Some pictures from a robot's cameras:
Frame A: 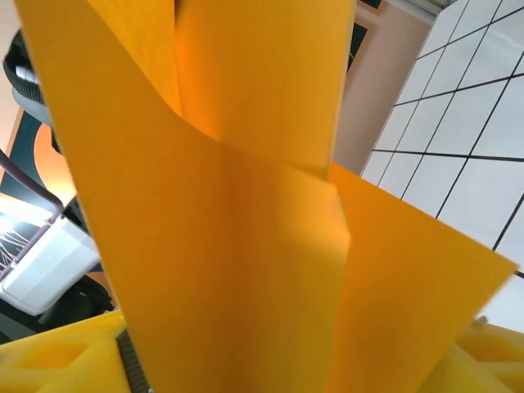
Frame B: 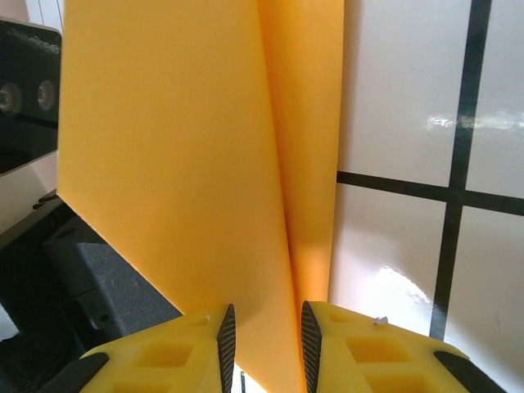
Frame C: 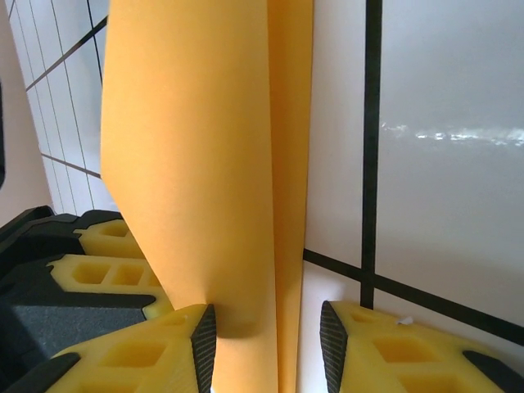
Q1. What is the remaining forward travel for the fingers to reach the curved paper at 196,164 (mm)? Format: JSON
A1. {"result_mm": 15}

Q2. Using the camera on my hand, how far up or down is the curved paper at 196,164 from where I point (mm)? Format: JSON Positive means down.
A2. {"down_mm": -42}

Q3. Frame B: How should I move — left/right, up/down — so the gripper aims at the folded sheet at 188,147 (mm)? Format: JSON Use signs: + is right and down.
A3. {"right_mm": -22, "down_mm": -46}

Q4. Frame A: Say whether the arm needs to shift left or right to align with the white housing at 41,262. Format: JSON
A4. {"result": "left"}

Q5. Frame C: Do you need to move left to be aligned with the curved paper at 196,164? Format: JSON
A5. {"result": true}

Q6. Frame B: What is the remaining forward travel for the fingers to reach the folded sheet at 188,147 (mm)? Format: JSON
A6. {"result_mm": 16}

